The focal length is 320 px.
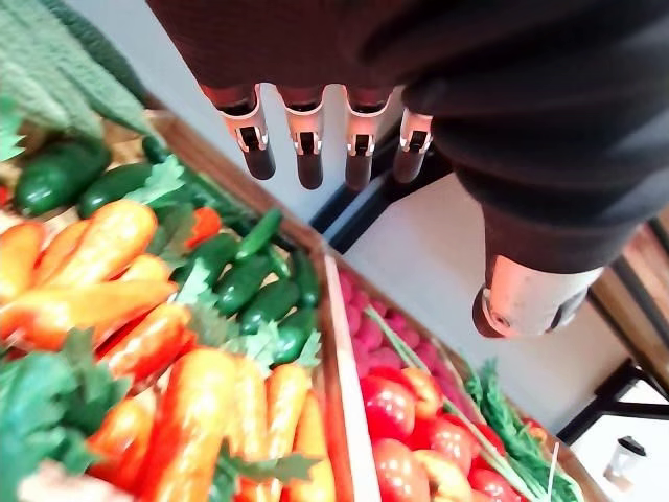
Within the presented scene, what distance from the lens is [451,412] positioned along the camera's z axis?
0.470m

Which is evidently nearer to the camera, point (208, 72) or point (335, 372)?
point (208, 72)

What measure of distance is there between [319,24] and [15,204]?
0.328m

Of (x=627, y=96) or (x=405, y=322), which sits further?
(x=405, y=322)

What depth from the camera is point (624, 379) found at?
1.018 meters

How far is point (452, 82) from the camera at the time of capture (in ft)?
0.198

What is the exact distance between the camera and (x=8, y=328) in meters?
0.154

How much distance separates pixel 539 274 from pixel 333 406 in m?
0.249

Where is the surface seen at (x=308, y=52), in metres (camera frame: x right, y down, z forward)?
(-0.008, -0.046, 0.070)

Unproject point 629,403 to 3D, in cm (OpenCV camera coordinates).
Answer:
(88.4, 44.1, 97.2)

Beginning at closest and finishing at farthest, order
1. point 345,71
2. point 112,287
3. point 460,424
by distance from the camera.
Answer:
point 345,71 < point 112,287 < point 460,424

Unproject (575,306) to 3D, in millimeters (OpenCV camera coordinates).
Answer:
(99, 20, 135)

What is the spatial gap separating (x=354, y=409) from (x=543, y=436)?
2.338ft

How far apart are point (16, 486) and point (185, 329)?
0.460ft

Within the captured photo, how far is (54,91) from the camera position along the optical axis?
27.7 centimetres

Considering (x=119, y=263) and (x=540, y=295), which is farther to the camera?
(x=119, y=263)

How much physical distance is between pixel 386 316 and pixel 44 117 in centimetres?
57.4

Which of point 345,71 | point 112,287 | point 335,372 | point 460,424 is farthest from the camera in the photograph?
point 460,424

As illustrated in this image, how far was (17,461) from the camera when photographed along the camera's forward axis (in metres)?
0.116

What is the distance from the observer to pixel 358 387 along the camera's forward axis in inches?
13.07

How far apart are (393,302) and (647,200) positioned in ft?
2.226

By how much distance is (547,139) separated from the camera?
0.203 ft

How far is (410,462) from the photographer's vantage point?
0.281 meters
